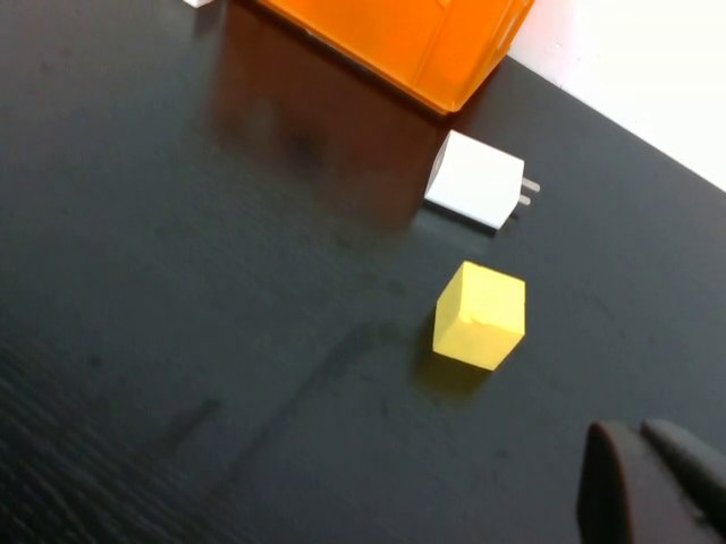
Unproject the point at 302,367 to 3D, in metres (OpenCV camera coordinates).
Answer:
(-0.028, 0.039, 0.329)

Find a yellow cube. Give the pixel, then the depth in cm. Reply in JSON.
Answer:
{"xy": [479, 314], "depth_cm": 33.9}

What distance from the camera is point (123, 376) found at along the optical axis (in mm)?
296

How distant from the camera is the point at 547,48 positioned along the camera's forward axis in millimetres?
579

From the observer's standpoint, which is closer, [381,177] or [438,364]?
[438,364]

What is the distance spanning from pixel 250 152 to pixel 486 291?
0.16m

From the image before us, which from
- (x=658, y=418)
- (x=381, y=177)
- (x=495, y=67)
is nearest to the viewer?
(x=658, y=418)

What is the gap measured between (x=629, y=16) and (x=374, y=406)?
396mm

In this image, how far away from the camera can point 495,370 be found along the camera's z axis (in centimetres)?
36.8

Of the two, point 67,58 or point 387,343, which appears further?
point 67,58

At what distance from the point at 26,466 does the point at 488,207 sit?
0.29 meters

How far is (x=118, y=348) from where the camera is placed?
0.994ft

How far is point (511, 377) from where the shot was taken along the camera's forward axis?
1.209 feet

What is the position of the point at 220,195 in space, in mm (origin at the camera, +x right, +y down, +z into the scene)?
(-77, -50, 378)

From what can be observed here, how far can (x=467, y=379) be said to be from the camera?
1.176 feet

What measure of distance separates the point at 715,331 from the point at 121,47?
1.364 feet

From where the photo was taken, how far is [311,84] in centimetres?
46.6

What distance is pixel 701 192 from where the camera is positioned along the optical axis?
0.56m
